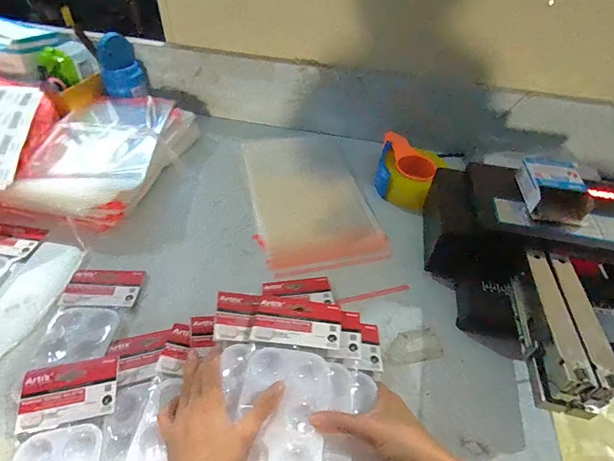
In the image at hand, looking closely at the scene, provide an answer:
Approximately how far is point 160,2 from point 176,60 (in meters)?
0.111

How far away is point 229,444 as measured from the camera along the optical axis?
307mm

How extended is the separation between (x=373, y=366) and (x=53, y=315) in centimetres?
42.3

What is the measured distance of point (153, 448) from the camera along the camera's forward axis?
345 mm

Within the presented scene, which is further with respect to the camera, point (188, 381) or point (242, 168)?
point (242, 168)

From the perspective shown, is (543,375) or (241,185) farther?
(241,185)

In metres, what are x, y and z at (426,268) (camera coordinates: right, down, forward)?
(0.187, 0.059, 0.562)

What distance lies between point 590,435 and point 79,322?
25.13 inches

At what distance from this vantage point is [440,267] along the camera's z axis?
551 millimetres

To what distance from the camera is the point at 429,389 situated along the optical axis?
44.2 centimetres

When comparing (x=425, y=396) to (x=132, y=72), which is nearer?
(x=425, y=396)

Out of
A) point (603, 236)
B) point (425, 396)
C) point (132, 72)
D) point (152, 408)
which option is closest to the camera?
point (152, 408)

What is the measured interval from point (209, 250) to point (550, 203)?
50.3 centimetres

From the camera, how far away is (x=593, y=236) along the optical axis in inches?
18.93

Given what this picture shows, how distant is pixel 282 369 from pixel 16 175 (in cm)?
52.4

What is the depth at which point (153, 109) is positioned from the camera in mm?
789

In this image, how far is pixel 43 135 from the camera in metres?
0.650

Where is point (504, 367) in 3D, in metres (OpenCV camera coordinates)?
(0.255, 0.177, 0.464)

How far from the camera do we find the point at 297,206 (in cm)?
65.9

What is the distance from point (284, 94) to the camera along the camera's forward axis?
2.637 ft

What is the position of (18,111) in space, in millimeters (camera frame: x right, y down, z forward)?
(-501, -207, 618)

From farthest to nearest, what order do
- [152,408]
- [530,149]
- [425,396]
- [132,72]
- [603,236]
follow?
[132,72], [530,149], [603,236], [425,396], [152,408]

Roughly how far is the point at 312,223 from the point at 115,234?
32.7cm
